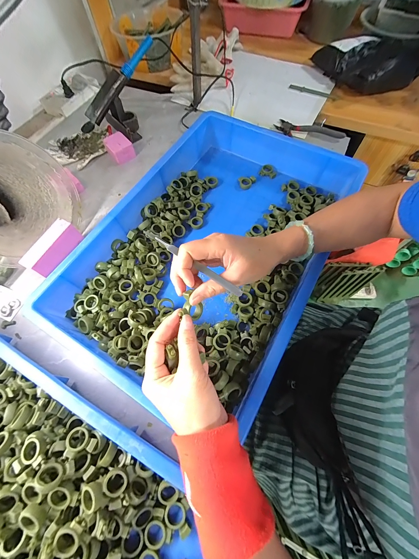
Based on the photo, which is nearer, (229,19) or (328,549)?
(328,549)

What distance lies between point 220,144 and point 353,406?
1.975 ft

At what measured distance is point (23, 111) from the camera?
0.731m

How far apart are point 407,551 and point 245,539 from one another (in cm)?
14.8

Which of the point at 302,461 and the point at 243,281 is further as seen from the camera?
the point at 302,461

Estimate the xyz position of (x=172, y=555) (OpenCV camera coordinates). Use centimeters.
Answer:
(-4.5, 33.5, 27.7)

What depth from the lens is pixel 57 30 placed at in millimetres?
691

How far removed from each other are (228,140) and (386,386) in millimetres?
572

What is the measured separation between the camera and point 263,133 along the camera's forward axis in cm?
49.4

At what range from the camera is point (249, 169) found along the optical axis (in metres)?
0.547

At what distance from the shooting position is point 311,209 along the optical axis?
1.494 feet

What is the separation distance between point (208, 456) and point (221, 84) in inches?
35.91

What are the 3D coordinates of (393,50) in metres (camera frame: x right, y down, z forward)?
(0.501, -0.626, 0.622)

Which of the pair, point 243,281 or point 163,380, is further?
point 243,281

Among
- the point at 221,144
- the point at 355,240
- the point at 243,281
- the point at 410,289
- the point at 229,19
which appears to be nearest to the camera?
the point at 243,281

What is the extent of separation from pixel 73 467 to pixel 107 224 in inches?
13.91

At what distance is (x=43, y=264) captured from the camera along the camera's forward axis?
41.6 cm

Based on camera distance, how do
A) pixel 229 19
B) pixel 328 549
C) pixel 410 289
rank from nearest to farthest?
pixel 328 549 < pixel 229 19 < pixel 410 289

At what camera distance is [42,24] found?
0.646 meters

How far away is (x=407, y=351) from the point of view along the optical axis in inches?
9.60

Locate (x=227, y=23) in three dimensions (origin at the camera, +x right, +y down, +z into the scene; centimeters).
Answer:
(6.6, -96.1, 85.6)

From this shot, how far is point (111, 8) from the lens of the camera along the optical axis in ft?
2.465

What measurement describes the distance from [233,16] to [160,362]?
119.7cm
